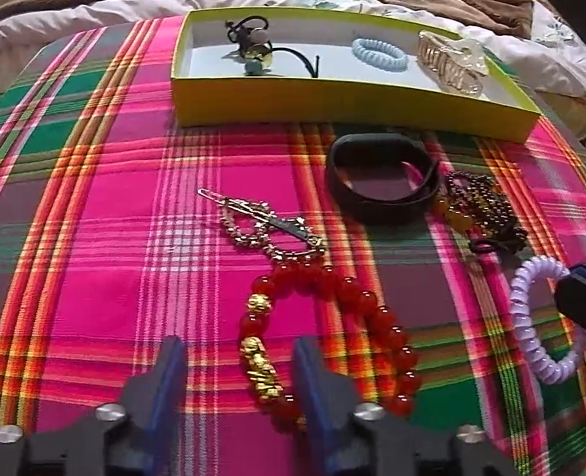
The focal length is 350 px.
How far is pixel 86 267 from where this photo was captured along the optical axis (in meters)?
0.138

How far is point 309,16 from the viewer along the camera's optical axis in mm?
286

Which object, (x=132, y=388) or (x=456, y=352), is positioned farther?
(x=456, y=352)

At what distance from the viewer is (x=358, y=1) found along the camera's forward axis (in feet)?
1.920

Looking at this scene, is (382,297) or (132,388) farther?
(382,297)

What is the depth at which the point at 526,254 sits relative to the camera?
17.5 centimetres

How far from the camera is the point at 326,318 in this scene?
0.139 metres

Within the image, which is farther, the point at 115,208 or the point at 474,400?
the point at 115,208

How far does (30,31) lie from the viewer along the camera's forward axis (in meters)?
0.450

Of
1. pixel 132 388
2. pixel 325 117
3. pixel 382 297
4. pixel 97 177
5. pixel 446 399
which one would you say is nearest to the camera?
pixel 132 388

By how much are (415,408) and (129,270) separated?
0.435 feet

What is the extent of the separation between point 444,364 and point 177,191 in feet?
0.494

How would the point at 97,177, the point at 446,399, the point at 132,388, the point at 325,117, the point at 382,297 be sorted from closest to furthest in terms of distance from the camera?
1. the point at 132,388
2. the point at 446,399
3. the point at 382,297
4. the point at 97,177
5. the point at 325,117

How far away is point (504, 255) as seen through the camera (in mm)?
172

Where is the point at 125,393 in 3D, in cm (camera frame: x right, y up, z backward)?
(-4.2, -4.0, -7.6)

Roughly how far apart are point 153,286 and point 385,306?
0.316 ft

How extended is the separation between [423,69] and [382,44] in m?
0.048

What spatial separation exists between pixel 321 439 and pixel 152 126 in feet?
0.657

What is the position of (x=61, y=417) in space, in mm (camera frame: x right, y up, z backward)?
(-85, -68, -98)

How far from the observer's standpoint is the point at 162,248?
149 mm

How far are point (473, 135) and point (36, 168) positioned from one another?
308 millimetres

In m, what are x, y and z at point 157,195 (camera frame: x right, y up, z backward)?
(-0.068, 0.022, -0.167)

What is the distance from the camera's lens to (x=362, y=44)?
0.982 feet
